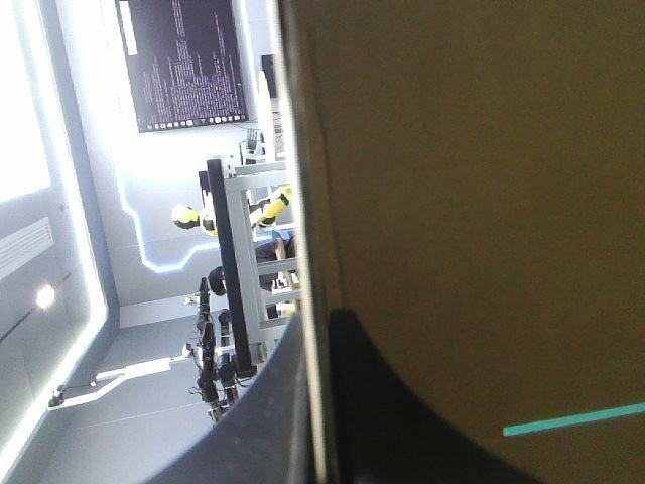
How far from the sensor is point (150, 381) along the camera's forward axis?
12.903ft

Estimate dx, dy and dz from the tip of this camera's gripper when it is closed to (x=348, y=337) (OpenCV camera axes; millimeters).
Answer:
(4, -7, -20)

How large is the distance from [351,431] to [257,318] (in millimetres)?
1827

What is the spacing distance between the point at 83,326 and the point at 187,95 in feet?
7.234

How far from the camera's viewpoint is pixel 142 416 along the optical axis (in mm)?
3604

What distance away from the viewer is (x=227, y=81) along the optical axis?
4.589 metres

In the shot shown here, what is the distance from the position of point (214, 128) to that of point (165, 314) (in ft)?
6.039

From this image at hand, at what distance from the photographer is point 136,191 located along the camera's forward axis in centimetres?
462.9

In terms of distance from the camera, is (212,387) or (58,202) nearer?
(212,387)

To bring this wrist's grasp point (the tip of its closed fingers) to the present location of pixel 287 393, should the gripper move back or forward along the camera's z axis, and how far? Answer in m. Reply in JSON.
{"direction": "back", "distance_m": 0.039}

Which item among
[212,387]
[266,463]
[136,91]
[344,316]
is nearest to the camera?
[266,463]

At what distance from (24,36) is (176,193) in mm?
1702

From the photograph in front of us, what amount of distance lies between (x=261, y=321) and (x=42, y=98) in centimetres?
325.5

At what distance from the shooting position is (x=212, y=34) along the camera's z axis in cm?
448.5

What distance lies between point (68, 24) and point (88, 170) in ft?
4.084

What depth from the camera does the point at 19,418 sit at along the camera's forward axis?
3.325 m

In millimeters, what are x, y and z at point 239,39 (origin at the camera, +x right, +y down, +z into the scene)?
(-717, -1609, 4536)

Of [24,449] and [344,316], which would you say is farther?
[24,449]

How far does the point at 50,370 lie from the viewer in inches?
147.33

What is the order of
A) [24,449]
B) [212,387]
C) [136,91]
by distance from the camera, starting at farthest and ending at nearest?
[136,91], [24,449], [212,387]

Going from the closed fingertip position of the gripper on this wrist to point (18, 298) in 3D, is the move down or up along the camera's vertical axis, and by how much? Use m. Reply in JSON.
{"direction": "down", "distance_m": 0.540}

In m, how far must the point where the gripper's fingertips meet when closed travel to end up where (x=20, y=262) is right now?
4.078

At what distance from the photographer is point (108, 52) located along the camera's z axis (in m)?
4.382

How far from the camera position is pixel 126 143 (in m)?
4.542

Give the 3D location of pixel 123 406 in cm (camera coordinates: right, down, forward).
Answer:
(-143.8, 140.1, 371.1)

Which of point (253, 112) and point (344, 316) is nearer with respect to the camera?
point (344, 316)

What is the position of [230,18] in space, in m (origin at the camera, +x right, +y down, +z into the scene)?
(-0.787, -1.775, 4.478)
